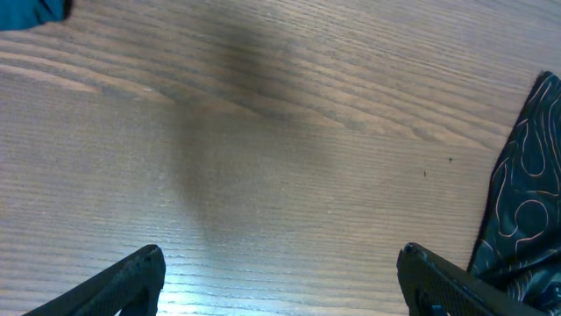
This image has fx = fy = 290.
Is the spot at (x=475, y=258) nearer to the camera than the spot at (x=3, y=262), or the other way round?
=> the spot at (x=3, y=262)
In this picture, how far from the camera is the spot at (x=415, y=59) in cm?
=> about 32.0cm
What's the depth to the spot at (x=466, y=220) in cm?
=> about 30.6cm
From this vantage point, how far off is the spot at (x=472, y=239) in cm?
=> about 30.4cm
